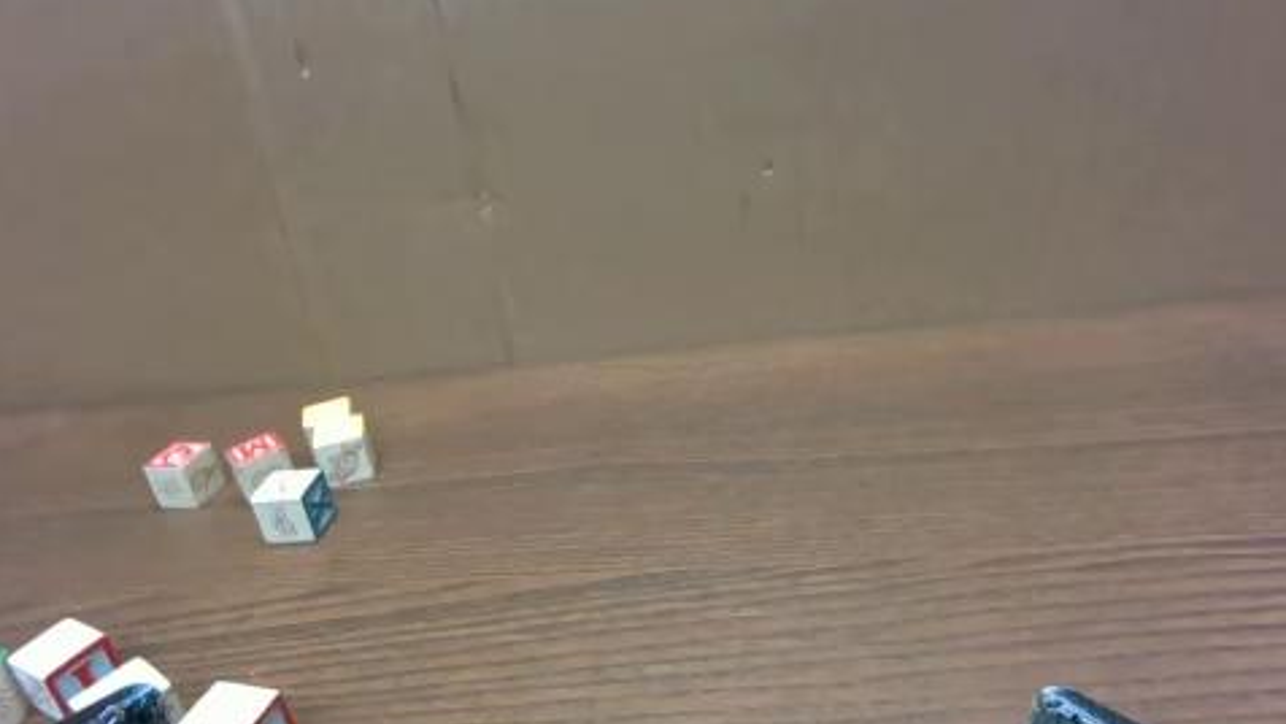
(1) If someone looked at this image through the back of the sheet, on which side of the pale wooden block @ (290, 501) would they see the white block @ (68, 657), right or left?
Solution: Right.
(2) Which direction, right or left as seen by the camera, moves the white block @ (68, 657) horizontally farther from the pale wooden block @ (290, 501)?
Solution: Left.
